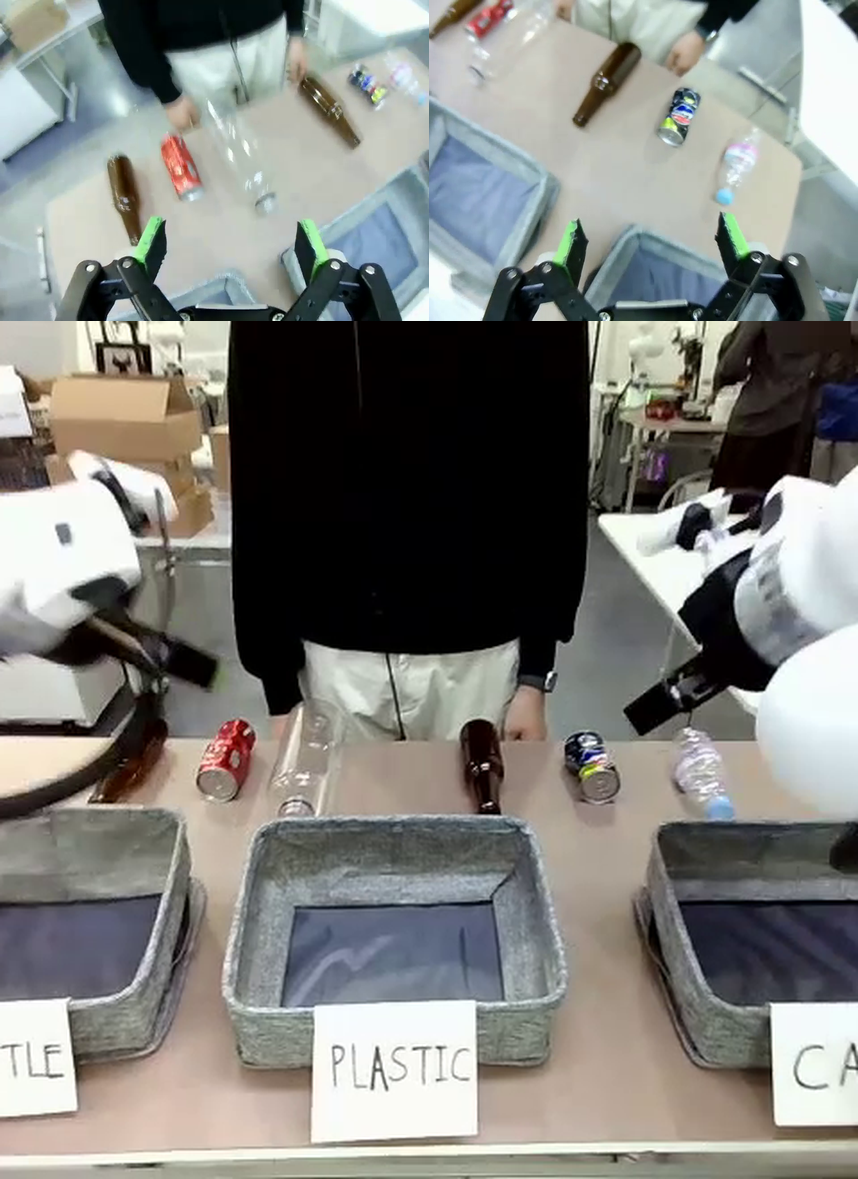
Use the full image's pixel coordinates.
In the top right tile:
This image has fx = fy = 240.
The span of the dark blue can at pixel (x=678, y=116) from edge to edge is 4 centimeters.
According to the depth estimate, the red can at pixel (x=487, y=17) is 39 centimeters from the camera.
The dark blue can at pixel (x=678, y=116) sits 42 centimeters from the camera.
